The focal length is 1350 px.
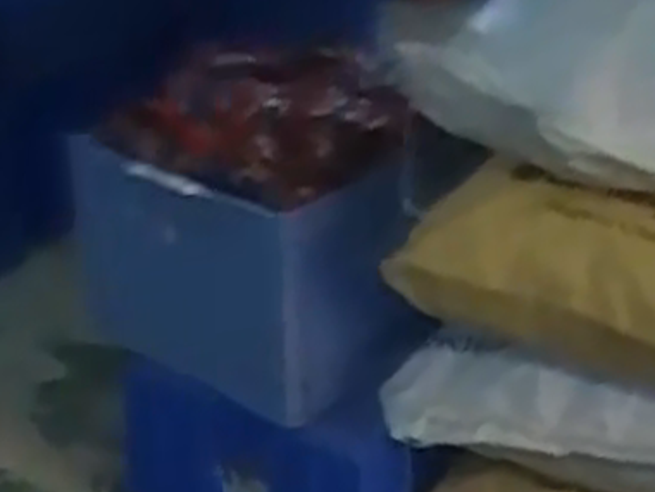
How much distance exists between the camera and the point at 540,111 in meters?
1.308

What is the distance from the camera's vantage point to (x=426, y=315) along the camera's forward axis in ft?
5.160

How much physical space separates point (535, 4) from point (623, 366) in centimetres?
38.0

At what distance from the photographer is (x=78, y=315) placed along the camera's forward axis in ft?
7.108

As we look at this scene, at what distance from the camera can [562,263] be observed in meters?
1.391

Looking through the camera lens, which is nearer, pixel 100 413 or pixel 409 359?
pixel 409 359

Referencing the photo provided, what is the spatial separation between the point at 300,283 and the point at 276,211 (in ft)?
0.320

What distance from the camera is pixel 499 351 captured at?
1541mm

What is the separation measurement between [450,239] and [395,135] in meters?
0.171

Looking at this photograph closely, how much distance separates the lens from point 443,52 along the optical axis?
1.384 m

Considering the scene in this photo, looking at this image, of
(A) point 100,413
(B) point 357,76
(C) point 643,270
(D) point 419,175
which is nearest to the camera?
(C) point 643,270

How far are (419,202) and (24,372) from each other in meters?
0.882

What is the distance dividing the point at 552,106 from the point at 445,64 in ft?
0.432

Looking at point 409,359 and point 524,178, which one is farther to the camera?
point 409,359

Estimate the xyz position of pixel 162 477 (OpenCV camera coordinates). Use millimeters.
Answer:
(-225, 315, 1834)

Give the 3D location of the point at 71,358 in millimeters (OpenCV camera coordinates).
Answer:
(-401, 176, 2093)

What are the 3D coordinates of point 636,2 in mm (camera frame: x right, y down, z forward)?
(289, -227, 1280)

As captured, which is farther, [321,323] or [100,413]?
[100,413]

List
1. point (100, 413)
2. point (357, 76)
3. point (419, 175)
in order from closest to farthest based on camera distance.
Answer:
1. point (419, 175)
2. point (357, 76)
3. point (100, 413)

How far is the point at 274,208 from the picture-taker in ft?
4.875

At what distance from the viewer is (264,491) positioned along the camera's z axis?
1.696 meters

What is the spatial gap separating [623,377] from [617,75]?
328 millimetres

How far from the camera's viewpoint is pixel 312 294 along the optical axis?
1.547 meters
